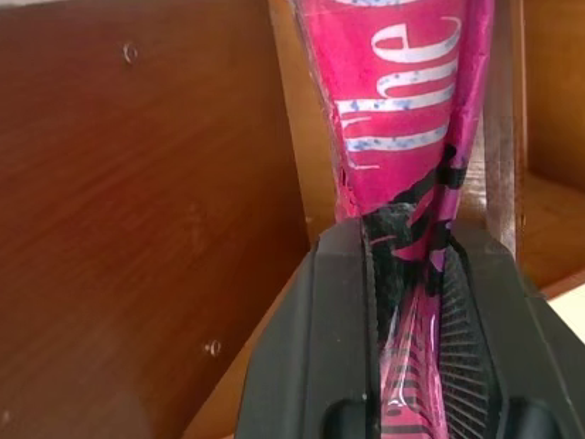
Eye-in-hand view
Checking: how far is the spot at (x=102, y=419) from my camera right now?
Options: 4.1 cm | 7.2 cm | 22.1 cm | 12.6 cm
22.1 cm
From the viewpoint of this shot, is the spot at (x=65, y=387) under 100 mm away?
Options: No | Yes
No
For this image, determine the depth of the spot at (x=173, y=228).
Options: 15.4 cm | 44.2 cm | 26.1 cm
26.1 cm
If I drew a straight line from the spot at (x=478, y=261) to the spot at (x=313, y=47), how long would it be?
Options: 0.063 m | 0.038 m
0.038 m
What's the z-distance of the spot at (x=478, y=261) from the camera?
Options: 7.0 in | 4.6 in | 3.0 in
3.0 in
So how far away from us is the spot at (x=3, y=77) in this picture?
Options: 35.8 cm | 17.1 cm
17.1 cm
